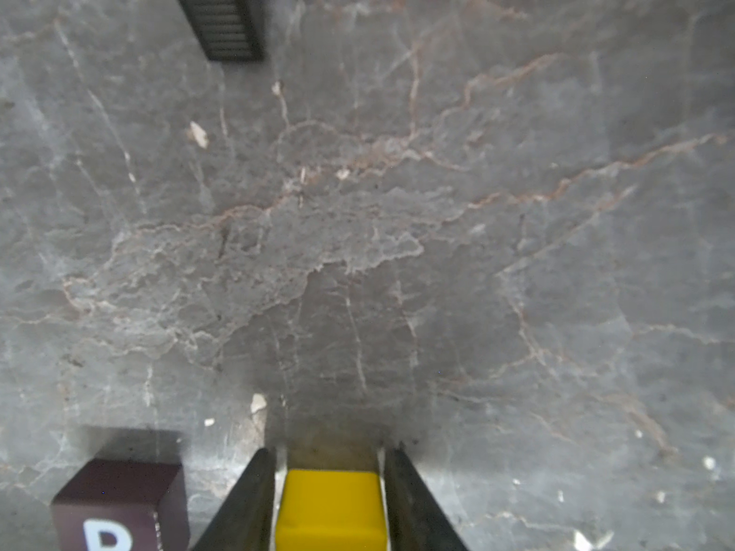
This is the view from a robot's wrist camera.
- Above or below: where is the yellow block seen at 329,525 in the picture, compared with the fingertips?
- below
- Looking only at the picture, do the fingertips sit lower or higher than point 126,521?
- higher
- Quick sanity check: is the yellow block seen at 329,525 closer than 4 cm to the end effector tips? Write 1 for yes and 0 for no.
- 1
